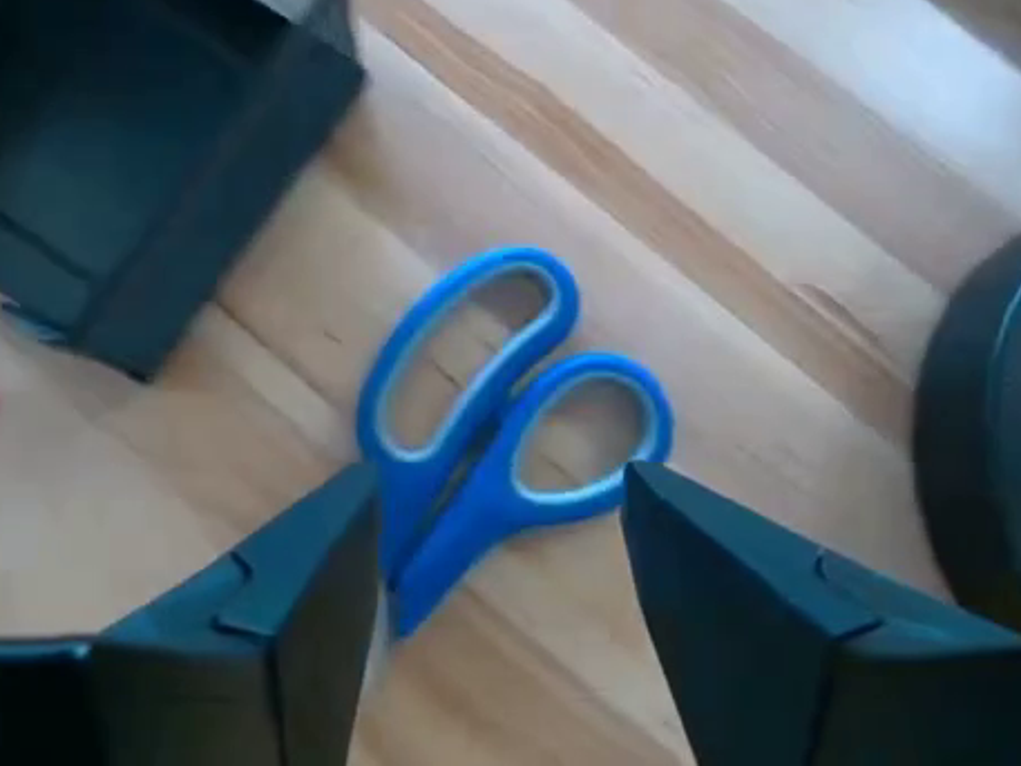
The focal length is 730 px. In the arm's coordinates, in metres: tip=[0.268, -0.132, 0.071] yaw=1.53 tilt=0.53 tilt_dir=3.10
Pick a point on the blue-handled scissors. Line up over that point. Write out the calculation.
Blue-handled scissors: pixel (492, 508)
Spot straight below the gripper: (485, 487)
Gap right in the image ≈ 0.002 m
Gap up in the image ≈ -0.006 m
Image right, in the arm's axes = (cos(yaw), sin(yaw)) = (cos(1.53), sin(1.53)) = (0.041, 0.999)
Image up, in the arm's axes = (-sin(yaw), cos(yaw)) = (-0.999, 0.041)
Move = gap right × image right + gap up × image up = 0.002 × (0.041, 0.999) + (-0.006) × (-0.999, 0.041) = (0.006, 0.002) m
Target = tip + move = (0.268, -0.132) + (0.006, 0.002) = (0.274, -0.130) m
Length of the move = √(0.006² + 0.002²) = 0.006 m
Lined up before moving (within 0.02 m)? 0.006 < 0.02, so yes
